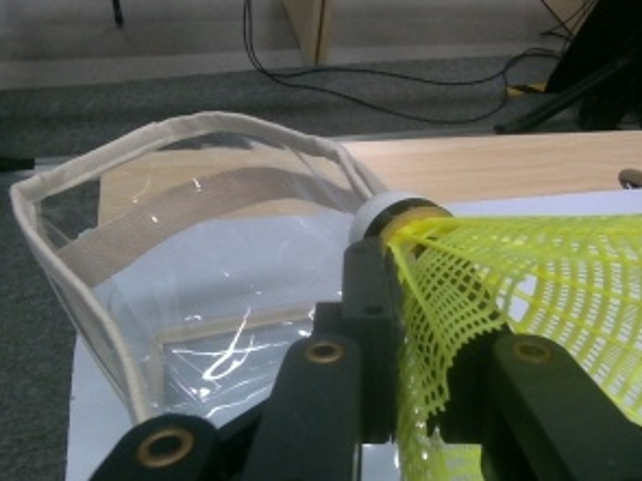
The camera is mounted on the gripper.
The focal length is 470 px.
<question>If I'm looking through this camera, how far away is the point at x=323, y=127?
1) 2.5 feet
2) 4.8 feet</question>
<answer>2</answer>
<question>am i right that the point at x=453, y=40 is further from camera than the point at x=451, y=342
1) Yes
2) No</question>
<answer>1</answer>
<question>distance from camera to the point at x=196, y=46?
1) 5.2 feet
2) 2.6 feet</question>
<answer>1</answer>
